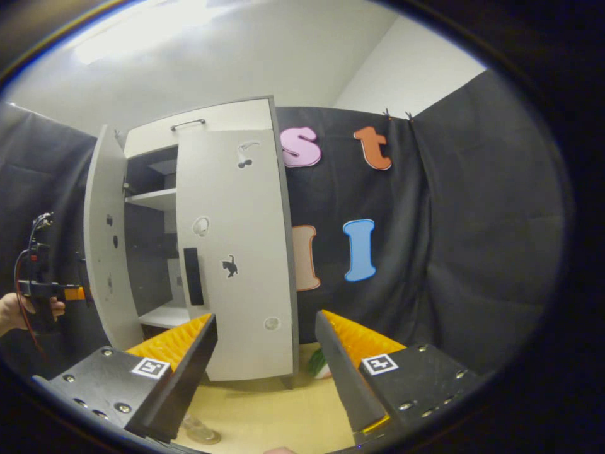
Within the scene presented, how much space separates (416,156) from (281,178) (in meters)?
0.932

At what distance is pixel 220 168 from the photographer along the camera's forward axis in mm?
441

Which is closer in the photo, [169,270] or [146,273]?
[146,273]

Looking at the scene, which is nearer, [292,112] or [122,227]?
[122,227]

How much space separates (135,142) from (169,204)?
0.301 meters

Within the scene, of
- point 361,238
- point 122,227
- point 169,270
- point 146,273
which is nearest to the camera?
point 122,227

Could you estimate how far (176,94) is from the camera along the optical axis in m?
1.557

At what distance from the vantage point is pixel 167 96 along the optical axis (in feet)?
4.982

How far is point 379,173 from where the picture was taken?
3.147ft

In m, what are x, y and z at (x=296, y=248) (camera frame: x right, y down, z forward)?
(-0.025, 0.103, 0.869)

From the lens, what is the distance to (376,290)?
92.3 cm

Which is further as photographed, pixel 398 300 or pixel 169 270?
pixel 398 300

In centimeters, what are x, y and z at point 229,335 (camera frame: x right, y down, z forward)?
(-16.7, 30.6, 40.9)

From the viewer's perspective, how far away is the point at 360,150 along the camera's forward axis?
95.1 cm

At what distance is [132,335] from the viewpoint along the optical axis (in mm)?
336

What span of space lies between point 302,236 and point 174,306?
0.626 metres

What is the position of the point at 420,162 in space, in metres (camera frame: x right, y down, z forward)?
(0.700, -0.409, 0.967)

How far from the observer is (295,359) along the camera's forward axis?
1.446 ft

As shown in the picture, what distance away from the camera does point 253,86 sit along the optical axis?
182.2 centimetres

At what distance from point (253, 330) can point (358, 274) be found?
24.50 inches

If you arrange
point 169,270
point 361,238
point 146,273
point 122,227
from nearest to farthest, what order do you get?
point 122,227 → point 146,273 → point 169,270 → point 361,238

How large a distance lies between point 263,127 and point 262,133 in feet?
0.208

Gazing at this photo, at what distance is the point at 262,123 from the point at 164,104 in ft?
7.771
